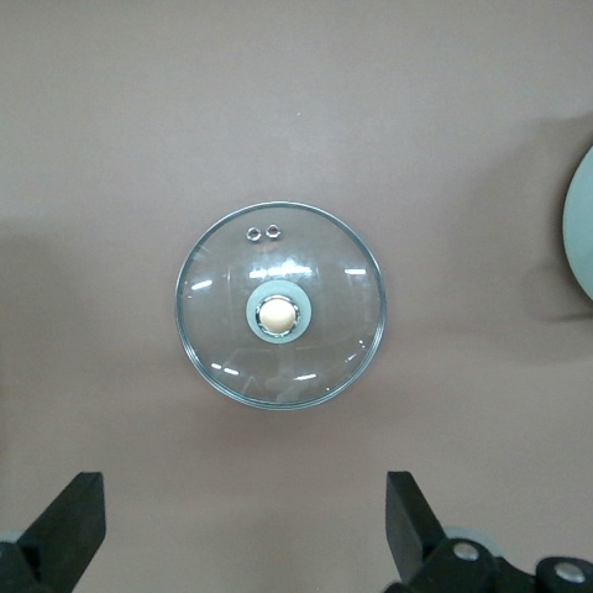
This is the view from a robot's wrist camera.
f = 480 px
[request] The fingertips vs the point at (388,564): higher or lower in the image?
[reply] higher
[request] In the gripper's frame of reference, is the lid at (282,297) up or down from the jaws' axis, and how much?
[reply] 3.8 centimetres up
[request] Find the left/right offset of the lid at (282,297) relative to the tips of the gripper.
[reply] 1.5 centimetres right
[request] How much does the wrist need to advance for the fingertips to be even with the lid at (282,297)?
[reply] 33.8 centimetres
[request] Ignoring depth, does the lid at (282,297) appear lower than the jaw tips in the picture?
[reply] no
